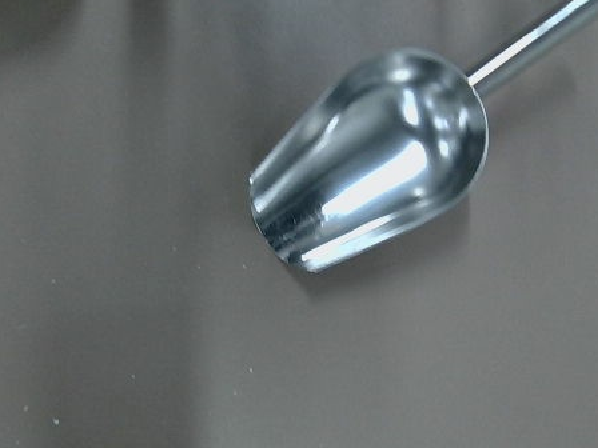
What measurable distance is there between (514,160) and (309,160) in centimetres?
13.4

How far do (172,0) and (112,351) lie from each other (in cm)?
22.3

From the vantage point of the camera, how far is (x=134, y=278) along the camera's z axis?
1.235 feet

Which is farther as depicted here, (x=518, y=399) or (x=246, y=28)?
(x=246, y=28)

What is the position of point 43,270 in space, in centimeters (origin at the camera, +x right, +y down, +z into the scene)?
(-15.4, 2.8, 37.6)

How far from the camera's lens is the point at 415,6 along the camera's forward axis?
0.406 m

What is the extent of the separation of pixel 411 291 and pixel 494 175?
92mm

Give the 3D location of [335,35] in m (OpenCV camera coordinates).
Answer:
(0.024, -0.121, 0.403)

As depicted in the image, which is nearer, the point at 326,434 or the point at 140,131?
the point at 326,434

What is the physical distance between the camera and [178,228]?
38.2 centimetres

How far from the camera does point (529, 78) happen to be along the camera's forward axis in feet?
1.309

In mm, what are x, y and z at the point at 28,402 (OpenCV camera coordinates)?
(-159, 105, 364)

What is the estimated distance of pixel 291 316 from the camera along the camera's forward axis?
1.230 feet

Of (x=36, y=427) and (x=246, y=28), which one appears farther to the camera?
(x=246, y=28)

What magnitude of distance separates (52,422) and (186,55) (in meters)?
0.238

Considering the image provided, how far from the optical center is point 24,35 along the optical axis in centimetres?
39.8

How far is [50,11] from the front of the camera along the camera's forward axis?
0.400 meters

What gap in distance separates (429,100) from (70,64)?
0.732ft

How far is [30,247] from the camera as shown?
378mm

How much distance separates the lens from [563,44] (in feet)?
1.323
